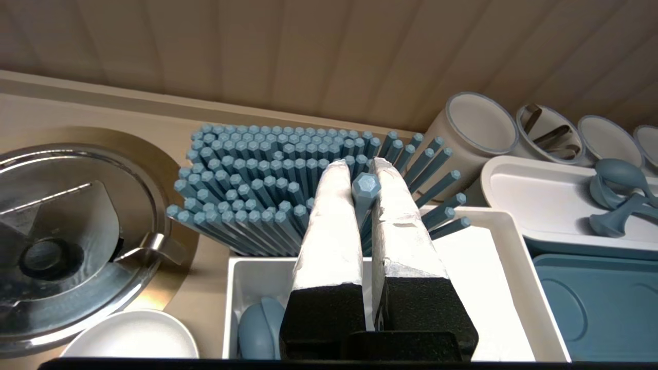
Which is more close to camera, the chopsticks near (246, 174) or the point at (363, 123)? Use a full sentence.
Answer: Out of the chopsticks near (246, 174) and the point at (363, 123), closest to the camera is the chopsticks near (246, 174).
What's the straight distance from the chopsticks near (246, 174) over to the point at (554, 96) in centimeters? Use a full sentence.
Answer: Measured point to point, the chopsticks near (246, 174) and the point at (554, 96) are 50.4 centimeters apart.
Quick one: depth of the point at (397, 69) in centimeters? Use a full sentence.
Answer: Along the camera's viewing axis, the point at (397, 69) is 45.2 centimeters out.
Camera distance of the point at (34, 50) in centimeters? Use a full sentence.
Answer: The z-distance from the camera to the point at (34, 50) is 41.2 centimeters.
Next, the distance between the point at (404, 87) and the point at (363, 123). Use centimeters. Use a full sentence.
Answer: Taking depth into account, the point at (404, 87) and the point at (363, 123) are 9.2 centimeters apart.
